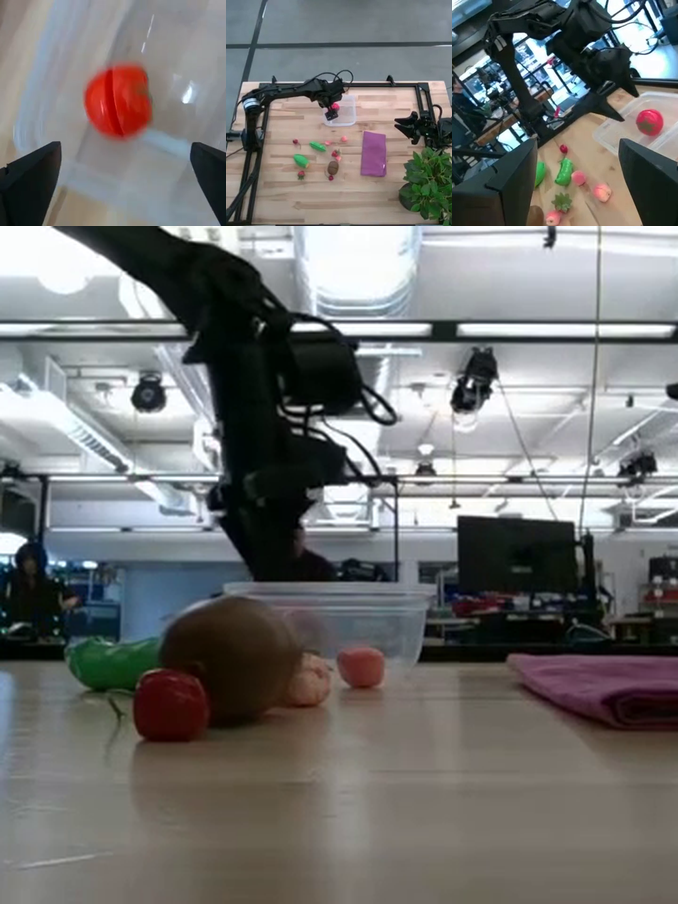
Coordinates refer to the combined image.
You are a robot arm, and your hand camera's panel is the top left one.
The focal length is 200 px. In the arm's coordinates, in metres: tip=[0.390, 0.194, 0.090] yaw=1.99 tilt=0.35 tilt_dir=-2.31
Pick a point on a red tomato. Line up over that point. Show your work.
Red tomato: pixel (118, 101)
Spot straight below the gripper: (131, 136)
Gap right in the picture ≈ -0.009 m
Gap up in the picture ≈ 0.028 m
Picture right, in the arm's axes = (cos(yaw), sin(yaw)) = (cos(1.99), sin(1.99)) = (-0.407, 0.913)
Picture up, in the arm's axes = (-sin(yaw), cos(yaw)) = (-0.913, -0.407)
Move = gap right * picture right + gap up * picture up = -0.009 * (-0.407, 0.913) + 0.028 * (-0.913, -0.407) = (-0.022, -0.020) m
New position = tip + move = (0.390, 0.194) + (-0.022, -0.020) = (0.368, 0.174) m
Distance to move = sqrt((-0.022)^2 + (-0.020)^2) = 0.030 m
Lined up already (within 0.02 m)? 0.030 >= 0.02, so no
